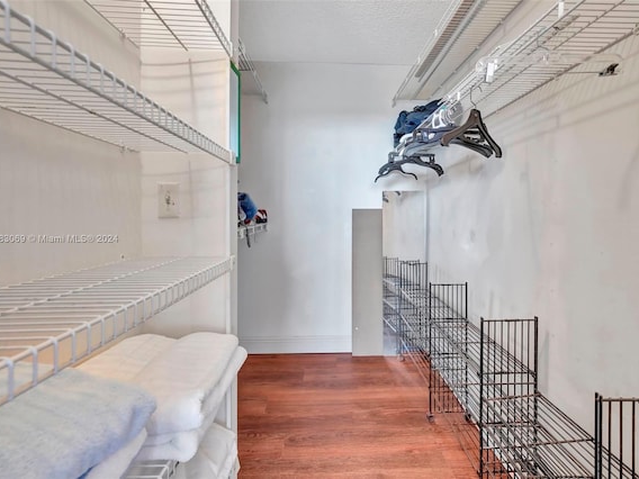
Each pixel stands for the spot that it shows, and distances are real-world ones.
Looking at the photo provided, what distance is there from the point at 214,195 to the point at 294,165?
1.79m

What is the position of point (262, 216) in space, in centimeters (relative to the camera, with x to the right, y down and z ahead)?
(-47, -19, 289)

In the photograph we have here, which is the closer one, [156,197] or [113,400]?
[113,400]

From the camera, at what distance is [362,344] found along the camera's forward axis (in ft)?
9.65

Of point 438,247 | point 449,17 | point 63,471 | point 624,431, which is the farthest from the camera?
point 438,247

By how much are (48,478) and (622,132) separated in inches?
59.7

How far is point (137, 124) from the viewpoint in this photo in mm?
815

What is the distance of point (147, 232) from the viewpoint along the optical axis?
50.0 inches

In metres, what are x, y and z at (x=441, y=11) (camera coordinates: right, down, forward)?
(0.77, -1.43, 2.12)

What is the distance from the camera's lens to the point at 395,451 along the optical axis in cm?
169

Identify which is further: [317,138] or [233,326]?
[317,138]

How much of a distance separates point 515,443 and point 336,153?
2351 millimetres

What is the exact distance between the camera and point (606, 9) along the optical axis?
2.96 ft

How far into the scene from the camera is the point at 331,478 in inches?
60.3

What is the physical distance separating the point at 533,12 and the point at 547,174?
2.35 ft

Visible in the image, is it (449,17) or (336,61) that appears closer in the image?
(449,17)

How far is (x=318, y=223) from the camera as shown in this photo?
3.02 meters

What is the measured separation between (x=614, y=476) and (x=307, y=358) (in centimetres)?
216

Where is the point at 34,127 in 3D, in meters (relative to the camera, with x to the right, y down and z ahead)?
(-0.64, -0.25, 0.80)

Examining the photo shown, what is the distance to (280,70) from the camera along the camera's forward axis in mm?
2939

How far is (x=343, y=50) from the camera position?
8.81 feet

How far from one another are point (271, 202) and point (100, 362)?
2.18 m

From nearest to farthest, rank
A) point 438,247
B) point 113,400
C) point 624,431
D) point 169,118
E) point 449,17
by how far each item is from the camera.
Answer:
point 113,400
point 169,118
point 624,431
point 449,17
point 438,247
